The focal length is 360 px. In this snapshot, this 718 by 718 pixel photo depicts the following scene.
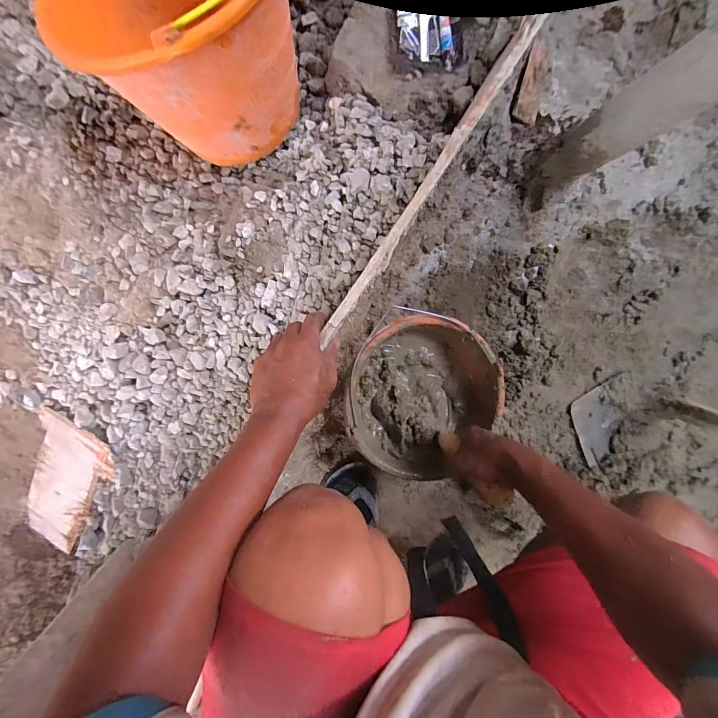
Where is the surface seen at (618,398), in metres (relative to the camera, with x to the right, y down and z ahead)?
(0.558, 0.085, 0.776)

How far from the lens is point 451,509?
2.522ft

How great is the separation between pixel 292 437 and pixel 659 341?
864mm

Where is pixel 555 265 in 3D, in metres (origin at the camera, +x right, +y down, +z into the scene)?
(0.407, -0.193, 0.746)

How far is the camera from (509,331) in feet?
2.404

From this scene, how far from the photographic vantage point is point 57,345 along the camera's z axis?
0.655 meters

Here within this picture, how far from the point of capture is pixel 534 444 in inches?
29.81

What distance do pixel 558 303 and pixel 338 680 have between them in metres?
0.746

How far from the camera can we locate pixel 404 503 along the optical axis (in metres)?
0.745

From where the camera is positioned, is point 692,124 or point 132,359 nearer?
point 132,359

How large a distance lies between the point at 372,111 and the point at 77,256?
541 millimetres

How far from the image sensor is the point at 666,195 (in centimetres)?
77.8

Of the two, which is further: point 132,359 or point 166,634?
point 132,359

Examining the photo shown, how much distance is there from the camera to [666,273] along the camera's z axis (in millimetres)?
777

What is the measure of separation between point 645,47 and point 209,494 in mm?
1128

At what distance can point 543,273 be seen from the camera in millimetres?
736

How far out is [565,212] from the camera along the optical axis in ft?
2.397

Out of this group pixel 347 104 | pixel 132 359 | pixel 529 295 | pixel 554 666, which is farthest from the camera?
pixel 529 295

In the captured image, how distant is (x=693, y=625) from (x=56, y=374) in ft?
3.043

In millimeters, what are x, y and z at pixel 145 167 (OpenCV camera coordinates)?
(-370, -333, 627)

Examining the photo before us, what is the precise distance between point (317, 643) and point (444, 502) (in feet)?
1.946

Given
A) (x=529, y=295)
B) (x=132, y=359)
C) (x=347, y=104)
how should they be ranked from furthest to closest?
(x=529, y=295)
(x=132, y=359)
(x=347, y=104)

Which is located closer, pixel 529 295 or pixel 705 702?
pixel 705 702
